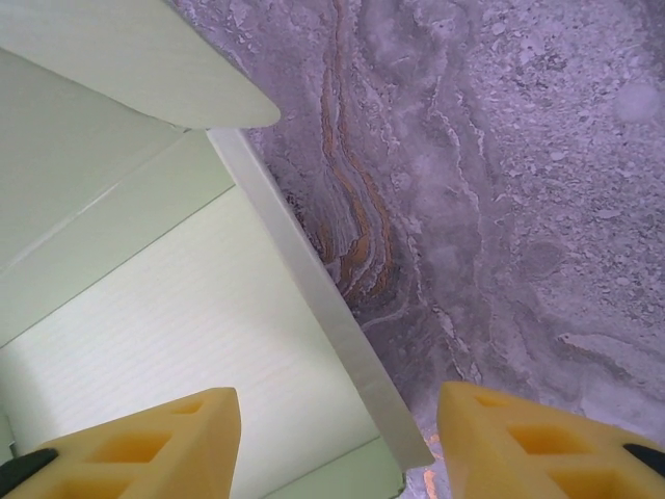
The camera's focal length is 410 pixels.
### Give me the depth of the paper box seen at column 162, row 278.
About 14.7 centimeters.

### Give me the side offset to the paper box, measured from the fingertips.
6.3 centimeters left.

